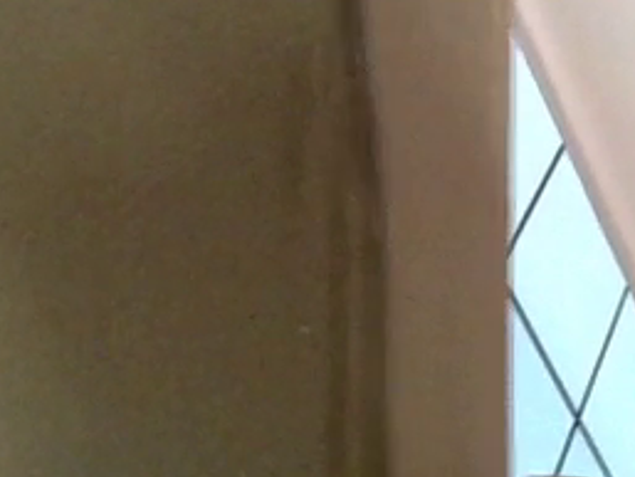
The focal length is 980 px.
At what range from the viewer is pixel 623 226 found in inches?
22.10

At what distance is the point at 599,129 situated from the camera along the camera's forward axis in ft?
1.729

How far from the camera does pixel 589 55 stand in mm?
499

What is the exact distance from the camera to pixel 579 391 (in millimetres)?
487

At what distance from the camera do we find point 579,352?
49.1 centimetres
